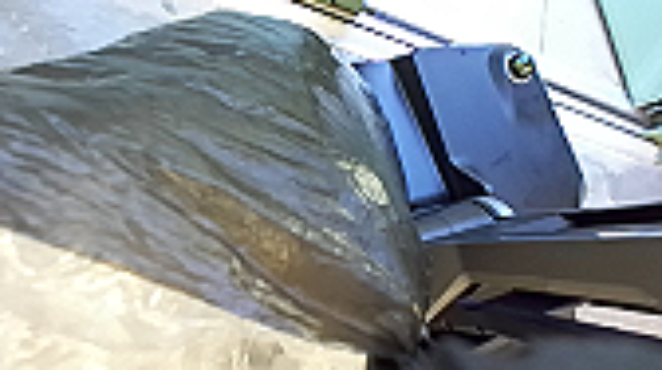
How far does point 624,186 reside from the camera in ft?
3.47

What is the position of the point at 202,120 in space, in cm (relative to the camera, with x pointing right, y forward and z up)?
(-5.5, 15.4, 2.8)

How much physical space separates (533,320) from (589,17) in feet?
4.16

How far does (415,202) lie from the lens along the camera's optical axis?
1.727ft

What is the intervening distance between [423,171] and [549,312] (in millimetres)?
316

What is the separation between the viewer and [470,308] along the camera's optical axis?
28.0 centimetres

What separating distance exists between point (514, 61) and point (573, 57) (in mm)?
663

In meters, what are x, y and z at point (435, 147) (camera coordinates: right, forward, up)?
(0.159, 0.546, 0.057)

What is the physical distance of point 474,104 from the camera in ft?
1.86

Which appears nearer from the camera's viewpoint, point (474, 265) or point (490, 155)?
point (474, 265)

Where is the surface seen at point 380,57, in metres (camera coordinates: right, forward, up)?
(0.121, 0.872, 0.313)

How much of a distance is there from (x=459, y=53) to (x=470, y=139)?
15.6cm

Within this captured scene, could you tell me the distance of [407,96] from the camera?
0.58 m

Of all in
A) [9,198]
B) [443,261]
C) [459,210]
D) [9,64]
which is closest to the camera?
[9,198]

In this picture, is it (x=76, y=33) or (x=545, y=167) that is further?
(x=76, y=33)

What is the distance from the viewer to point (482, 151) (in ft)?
1.79

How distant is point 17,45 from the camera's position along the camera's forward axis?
0.67 m

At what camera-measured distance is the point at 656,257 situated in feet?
0.49

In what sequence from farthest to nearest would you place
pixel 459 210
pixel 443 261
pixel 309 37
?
pixel 459 210, pixel 443 261, pixel 309 37

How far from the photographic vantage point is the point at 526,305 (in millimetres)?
253

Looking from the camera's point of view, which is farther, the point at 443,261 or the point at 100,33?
the point at 100,33

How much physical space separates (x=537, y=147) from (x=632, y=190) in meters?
0.75

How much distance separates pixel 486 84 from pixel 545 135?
5.12 inches
